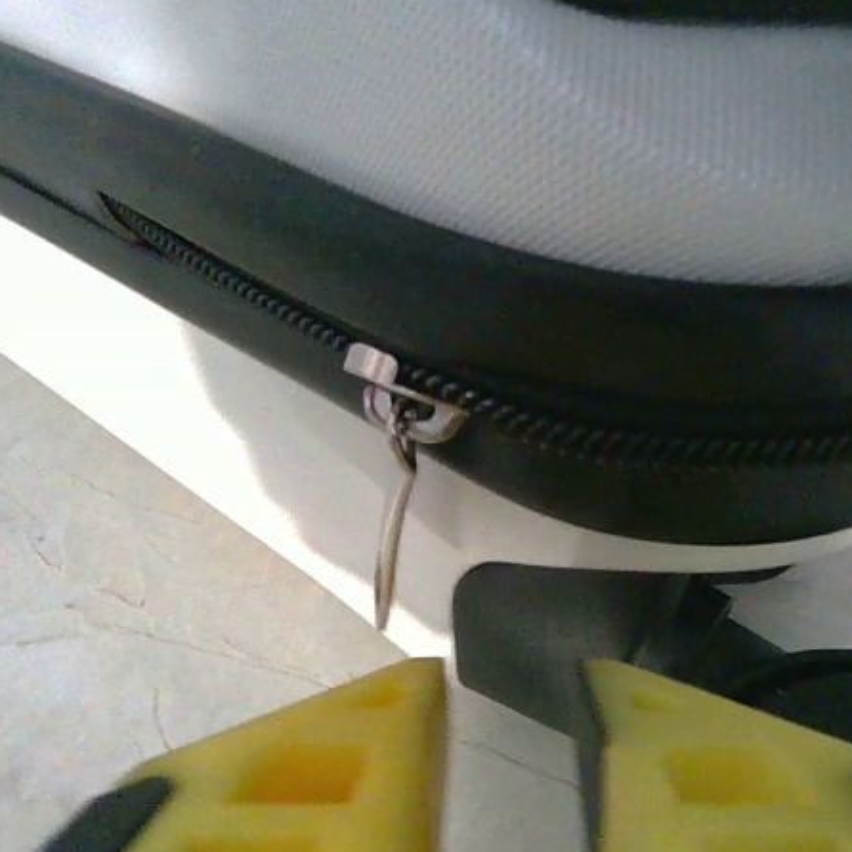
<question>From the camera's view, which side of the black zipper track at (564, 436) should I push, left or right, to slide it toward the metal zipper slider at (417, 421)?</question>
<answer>right</answer>
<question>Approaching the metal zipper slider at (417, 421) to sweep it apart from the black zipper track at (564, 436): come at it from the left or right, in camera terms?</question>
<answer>right</answer>
